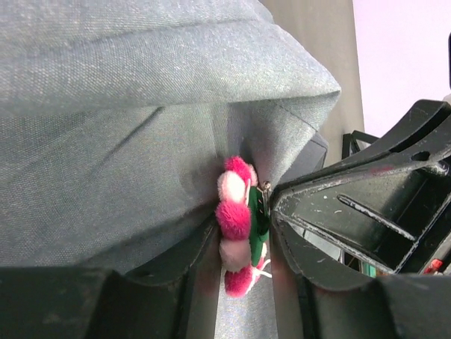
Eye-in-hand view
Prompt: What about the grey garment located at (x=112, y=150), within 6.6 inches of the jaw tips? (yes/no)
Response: Yes.

